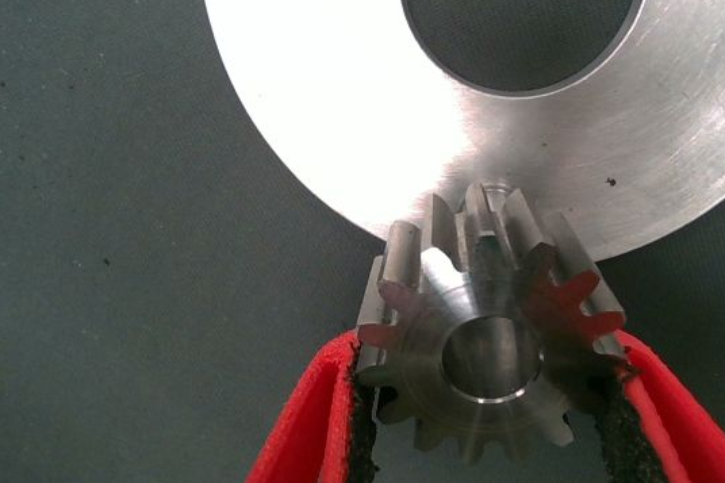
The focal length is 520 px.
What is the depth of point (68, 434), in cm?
17.4
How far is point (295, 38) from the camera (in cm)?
12.1
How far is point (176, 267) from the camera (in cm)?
15.0
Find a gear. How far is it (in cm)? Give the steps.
Position in the image: (488, 318)
Endpoints: (365, 293), (624, 360)
Apparent size = sqrt((624 - 365)^2 + (360 - 293)^2) = 268 px
Physical size ≈ 4.1 cm
Depth = focal length * physical size / apparent size = 520 * 4.1 / 268 = 8.0 cm
